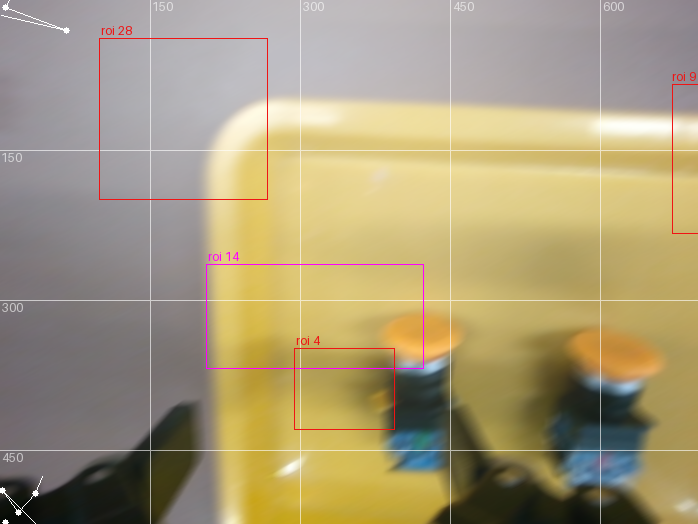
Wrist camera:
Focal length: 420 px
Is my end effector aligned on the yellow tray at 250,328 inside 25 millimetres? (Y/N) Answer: N
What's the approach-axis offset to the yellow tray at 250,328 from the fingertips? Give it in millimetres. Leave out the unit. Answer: 61
